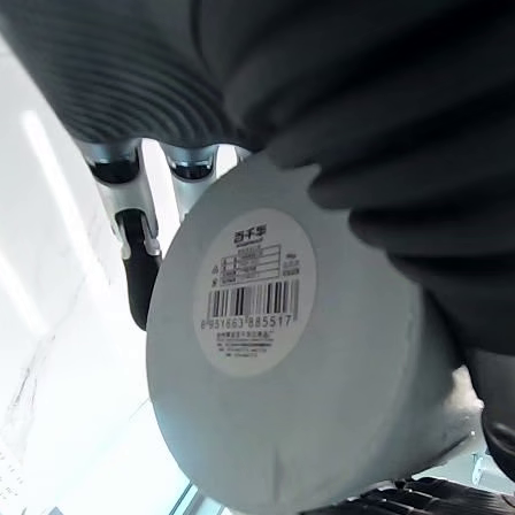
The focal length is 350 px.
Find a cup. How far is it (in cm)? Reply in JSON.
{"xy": [369, 391], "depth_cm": 7.4}
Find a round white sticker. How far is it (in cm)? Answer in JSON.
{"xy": [256, 293], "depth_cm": 9.7}
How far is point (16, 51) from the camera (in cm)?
7.4
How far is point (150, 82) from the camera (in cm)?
7.3
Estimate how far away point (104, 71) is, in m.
0.070
